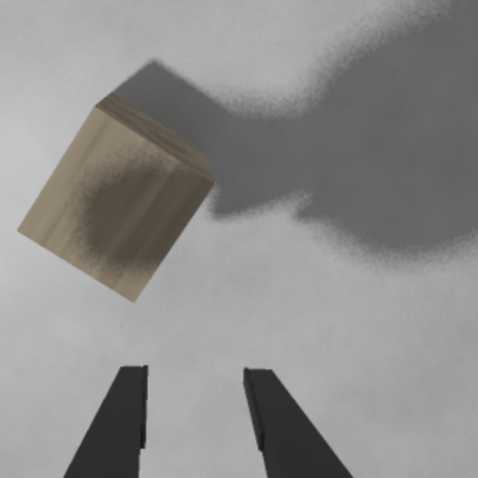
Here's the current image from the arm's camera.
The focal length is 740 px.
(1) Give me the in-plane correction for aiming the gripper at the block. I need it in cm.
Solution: 1.9 to the left, 3.2 up
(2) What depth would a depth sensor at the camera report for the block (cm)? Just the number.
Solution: 19.8
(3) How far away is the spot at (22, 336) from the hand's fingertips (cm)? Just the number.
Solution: 11.8
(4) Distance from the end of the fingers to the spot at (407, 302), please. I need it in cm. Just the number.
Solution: 12.6
